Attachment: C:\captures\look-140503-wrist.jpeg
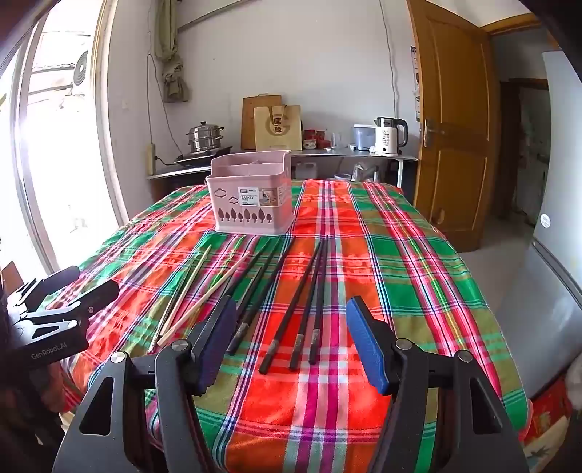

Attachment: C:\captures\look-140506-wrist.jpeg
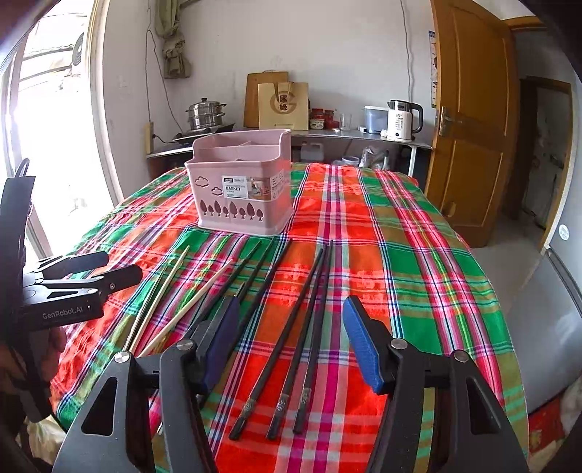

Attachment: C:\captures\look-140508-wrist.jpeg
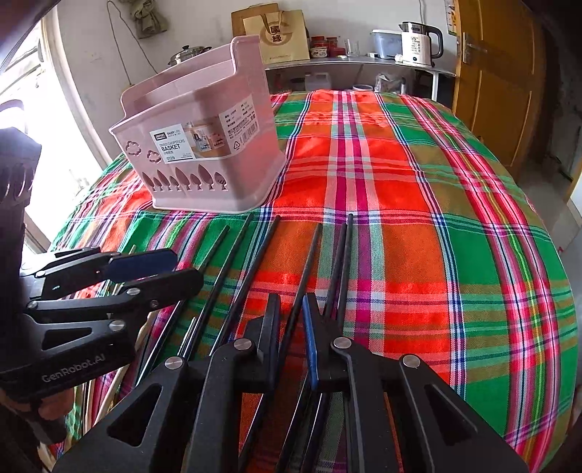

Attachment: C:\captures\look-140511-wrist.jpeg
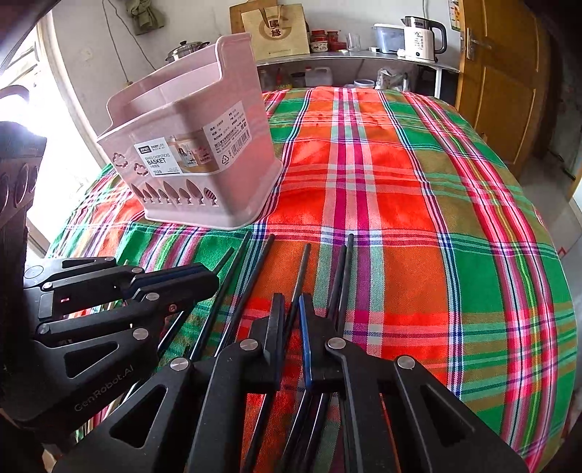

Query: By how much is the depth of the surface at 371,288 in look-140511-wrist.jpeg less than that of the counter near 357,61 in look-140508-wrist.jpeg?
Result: 0.610 m
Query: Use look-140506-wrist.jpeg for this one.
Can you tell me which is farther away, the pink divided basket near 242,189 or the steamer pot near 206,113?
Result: the steamer pot
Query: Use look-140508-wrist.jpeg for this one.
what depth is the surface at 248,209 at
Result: approximately 0.186 m
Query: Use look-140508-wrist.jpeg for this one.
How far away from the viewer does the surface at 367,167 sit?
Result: approximately 0.196 m
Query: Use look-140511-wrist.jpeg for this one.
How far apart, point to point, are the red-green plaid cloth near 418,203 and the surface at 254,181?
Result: approximately 0.133 m
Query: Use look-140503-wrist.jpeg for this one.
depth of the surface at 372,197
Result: approximately 0.557 m
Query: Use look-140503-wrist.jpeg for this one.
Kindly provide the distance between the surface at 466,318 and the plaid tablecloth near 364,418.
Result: approximately 0.169 m
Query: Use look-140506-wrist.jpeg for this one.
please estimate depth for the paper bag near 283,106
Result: approximately 1.183 m
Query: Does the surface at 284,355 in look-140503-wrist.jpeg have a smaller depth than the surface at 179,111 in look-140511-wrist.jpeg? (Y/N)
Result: N
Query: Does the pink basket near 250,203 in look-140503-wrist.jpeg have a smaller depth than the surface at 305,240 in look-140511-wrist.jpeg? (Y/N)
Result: N
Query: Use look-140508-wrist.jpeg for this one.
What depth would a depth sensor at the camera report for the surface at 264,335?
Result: approximately 0.084 m
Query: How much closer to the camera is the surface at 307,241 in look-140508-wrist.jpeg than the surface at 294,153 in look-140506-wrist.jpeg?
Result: 1.334 m
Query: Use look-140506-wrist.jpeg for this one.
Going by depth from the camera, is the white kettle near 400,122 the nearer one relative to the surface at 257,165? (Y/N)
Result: N
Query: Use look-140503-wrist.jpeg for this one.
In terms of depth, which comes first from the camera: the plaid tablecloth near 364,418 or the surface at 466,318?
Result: the plaid tablecloth near 364,418
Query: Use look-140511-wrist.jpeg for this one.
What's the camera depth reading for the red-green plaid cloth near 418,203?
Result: approximately 0.156 m
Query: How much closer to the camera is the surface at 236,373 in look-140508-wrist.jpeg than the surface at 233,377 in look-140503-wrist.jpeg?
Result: 0.105 m
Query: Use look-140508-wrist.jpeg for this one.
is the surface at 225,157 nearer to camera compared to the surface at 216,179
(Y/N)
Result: Y
